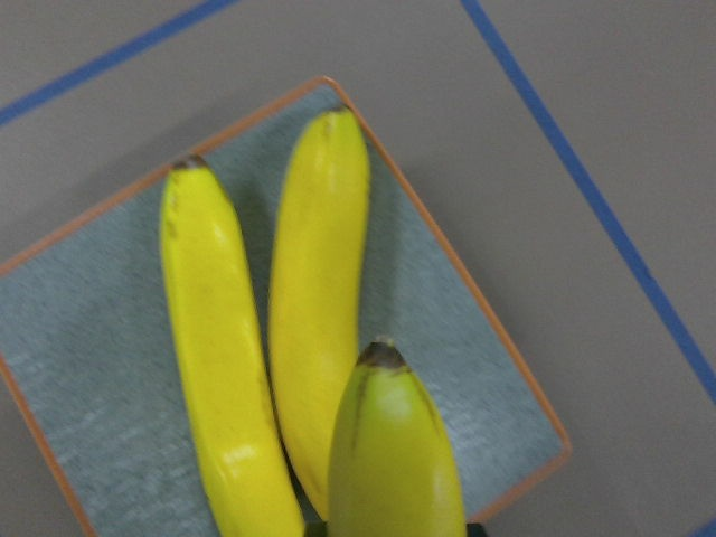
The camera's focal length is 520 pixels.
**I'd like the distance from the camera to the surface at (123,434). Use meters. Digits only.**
0.244

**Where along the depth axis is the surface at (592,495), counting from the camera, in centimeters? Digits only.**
30.2

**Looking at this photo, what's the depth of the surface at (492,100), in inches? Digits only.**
12.9

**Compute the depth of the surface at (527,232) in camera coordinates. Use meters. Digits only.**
0.319

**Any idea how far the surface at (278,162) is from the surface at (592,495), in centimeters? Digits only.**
26.1

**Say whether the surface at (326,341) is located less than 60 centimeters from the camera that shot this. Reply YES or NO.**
YES.

